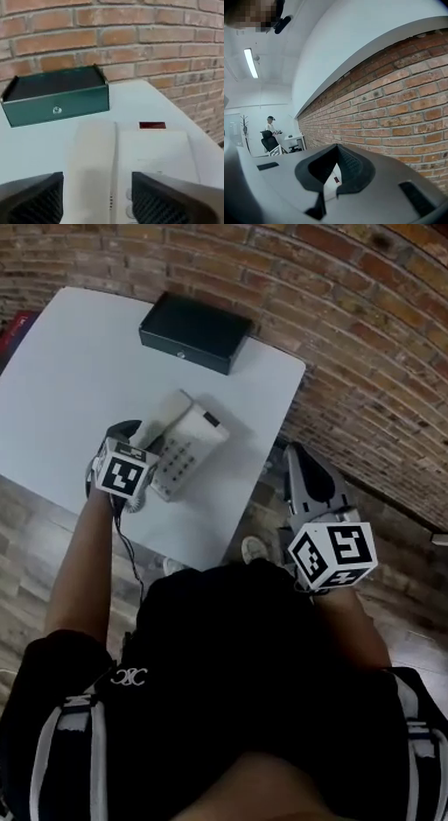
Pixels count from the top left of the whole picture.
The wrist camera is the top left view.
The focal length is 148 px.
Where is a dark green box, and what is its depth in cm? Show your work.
Position in the image: (56, 96)
Opposite edges: (1, 104), (109, 86)
Size in pixels = sqrt((109 - 1)^2 + (104 - 86)^2) = 109 px
True size ≈ 25.1 cm
Distance = focal length * true size / size in pixels = 148 * 25.1 / 109 = 34.1 cm
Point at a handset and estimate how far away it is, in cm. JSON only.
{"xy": [89, 192], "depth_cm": 15.2}
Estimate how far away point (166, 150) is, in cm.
17.9
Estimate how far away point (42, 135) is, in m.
0.31
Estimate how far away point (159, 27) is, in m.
0.44
